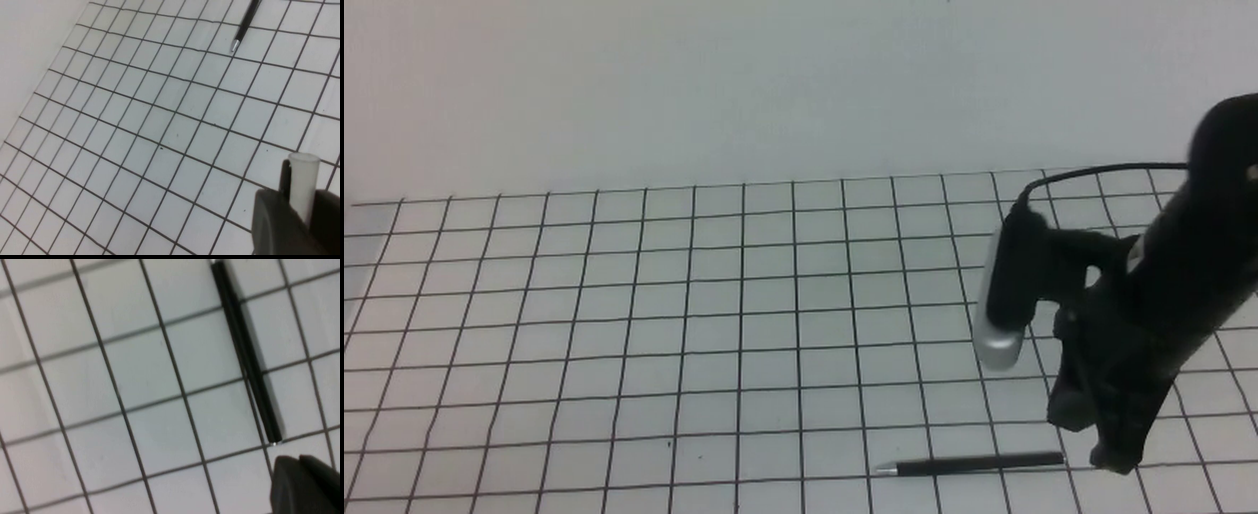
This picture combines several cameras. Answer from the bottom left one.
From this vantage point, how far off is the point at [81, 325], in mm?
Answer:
Somewhere near 244 millimeters.
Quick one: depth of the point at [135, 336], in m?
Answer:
0.245 meters from the camera.
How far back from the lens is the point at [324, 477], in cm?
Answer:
Approximately 9.9 centimeters.
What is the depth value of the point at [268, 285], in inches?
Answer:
9.7 inches from the camera.
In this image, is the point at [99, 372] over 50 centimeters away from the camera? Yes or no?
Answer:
no
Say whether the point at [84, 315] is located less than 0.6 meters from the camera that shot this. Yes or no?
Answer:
yes
